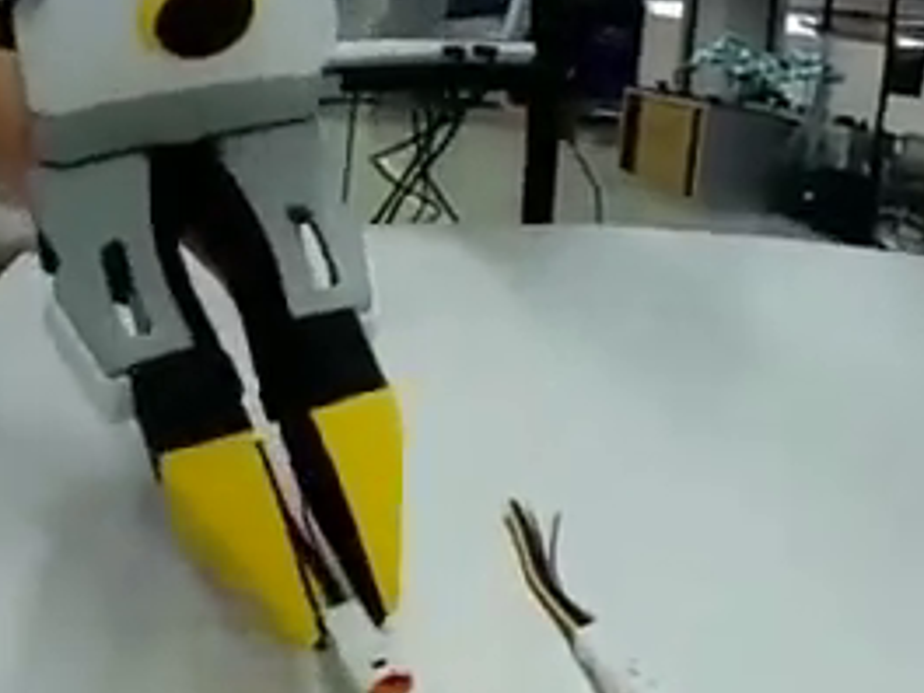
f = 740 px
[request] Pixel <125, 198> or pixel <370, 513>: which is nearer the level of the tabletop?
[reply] pixel <370, 513>
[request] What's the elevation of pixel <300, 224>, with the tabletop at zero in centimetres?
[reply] 10 cm
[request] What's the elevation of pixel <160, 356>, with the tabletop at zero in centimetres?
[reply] 8 cm
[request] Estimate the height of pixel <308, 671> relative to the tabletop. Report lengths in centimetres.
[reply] 0 cm
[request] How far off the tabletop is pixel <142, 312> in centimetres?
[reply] 9 cm
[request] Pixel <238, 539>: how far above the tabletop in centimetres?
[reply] 5 cm
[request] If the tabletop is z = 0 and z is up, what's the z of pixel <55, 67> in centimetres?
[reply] 15 cm
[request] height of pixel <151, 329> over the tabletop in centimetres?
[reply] 9 cm
